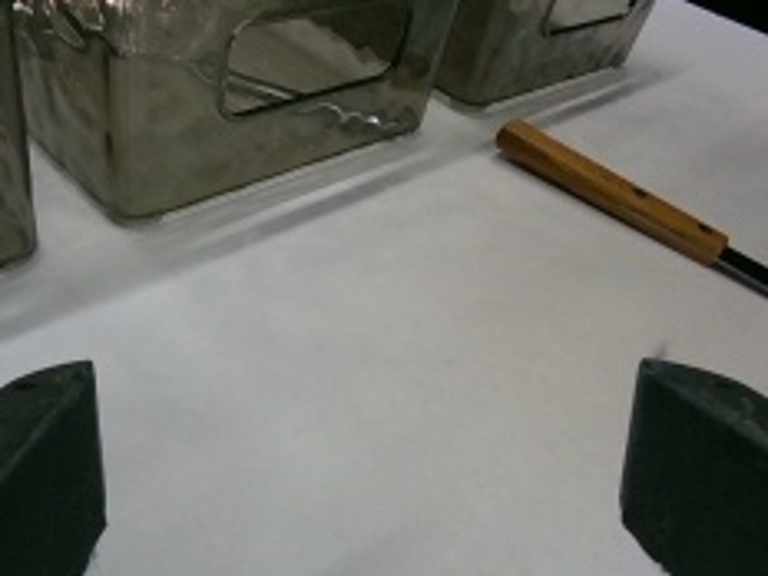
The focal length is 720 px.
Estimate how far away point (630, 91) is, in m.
0.38
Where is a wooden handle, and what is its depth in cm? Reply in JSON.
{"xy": [534, 150], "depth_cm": 29.0}
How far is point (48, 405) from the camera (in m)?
0.08
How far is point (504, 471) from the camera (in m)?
0.18
